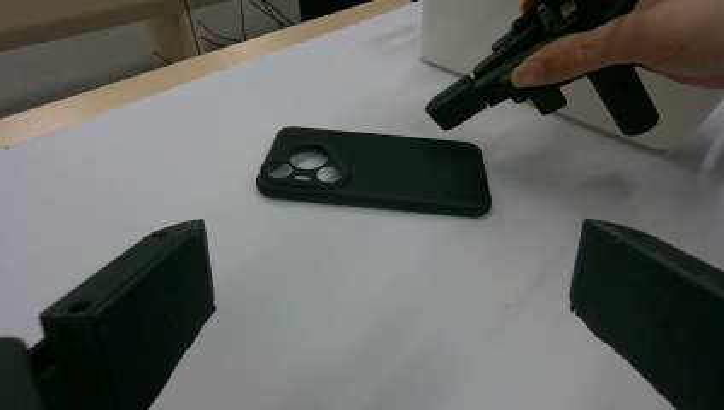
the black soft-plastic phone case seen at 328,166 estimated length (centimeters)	16.2
